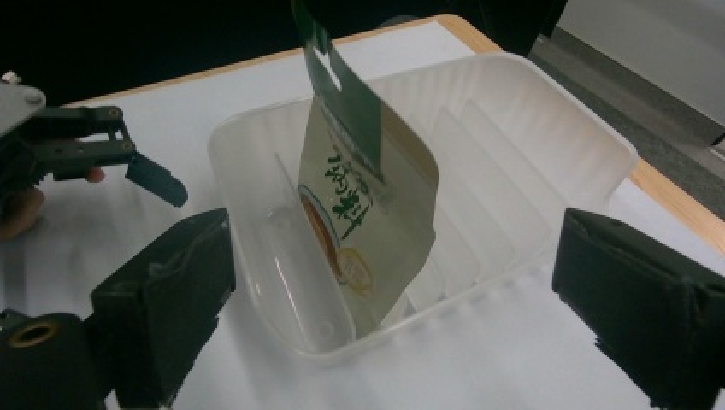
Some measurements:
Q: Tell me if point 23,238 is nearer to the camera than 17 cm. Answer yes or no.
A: no
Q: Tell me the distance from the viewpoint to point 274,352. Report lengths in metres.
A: about 0.233 m
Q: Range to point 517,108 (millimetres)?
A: about 288 mm
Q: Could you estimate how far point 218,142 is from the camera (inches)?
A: about 8.6 in
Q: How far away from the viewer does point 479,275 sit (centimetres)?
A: about 21.2 cm
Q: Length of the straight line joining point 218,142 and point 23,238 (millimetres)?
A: about 186 mm
